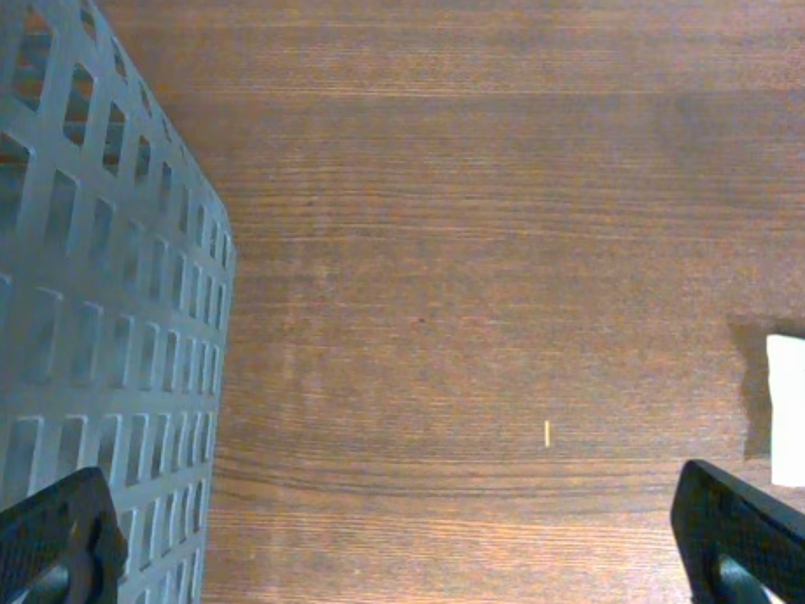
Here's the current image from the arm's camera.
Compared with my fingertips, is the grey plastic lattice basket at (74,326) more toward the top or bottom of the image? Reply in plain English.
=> The grey plastic lattice basket at (74,326) is closer to the top edge than the fingertips.
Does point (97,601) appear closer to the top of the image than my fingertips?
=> No.
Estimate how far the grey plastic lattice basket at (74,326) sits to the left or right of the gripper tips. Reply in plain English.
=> Taken left-right from the claw, the grey plastic lattice basket at (74,326) is located 0.102 m to the left.
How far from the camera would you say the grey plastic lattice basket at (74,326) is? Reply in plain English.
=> The grey plastic lattice basket at (74,326) sits 0.178 m from the camera.
